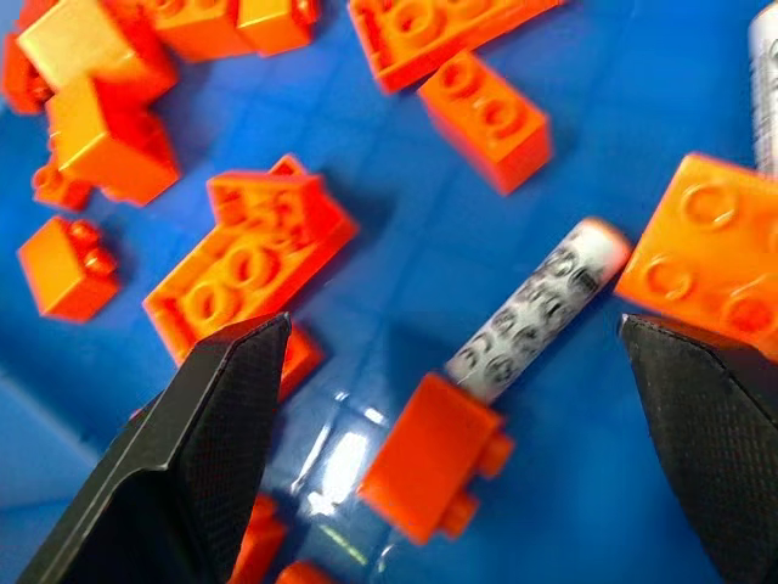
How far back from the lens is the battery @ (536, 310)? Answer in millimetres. 107 millimetres.
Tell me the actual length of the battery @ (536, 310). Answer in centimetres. 5 centimetres.
